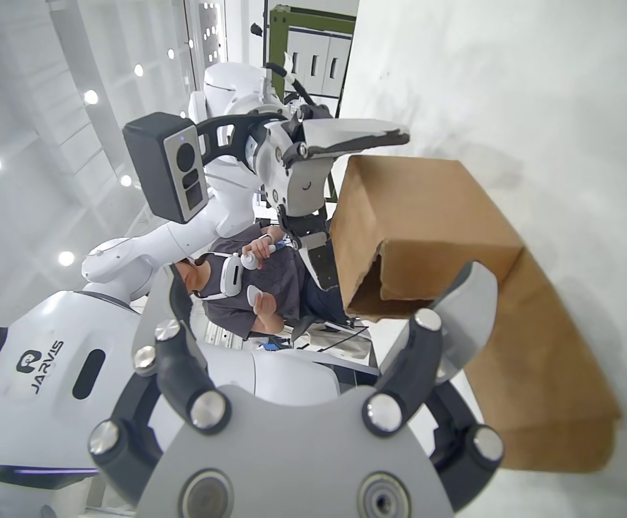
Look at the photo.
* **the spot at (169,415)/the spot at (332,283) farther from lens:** spot at (169,415)
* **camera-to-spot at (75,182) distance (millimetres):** 3755
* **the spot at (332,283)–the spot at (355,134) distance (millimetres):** 127
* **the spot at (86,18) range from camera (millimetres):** 3309
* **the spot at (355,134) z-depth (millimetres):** 114
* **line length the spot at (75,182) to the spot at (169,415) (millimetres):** 5218
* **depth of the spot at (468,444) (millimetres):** 59
